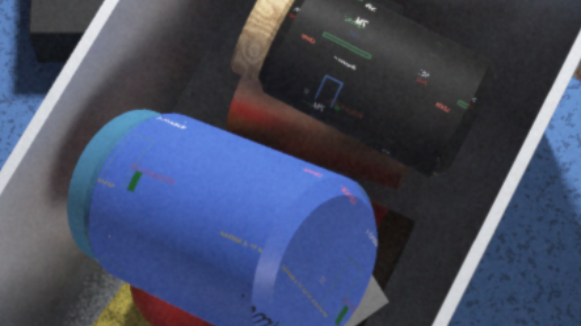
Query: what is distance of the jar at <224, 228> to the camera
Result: ~69.4 cm
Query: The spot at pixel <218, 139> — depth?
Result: ~73.4 cm
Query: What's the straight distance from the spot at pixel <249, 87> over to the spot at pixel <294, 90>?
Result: ~7.3 cm
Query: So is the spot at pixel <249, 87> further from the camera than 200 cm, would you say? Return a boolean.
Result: false
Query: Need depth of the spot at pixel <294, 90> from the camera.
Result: ~79.4 cm
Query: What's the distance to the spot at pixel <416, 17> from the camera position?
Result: ~90.1 cm
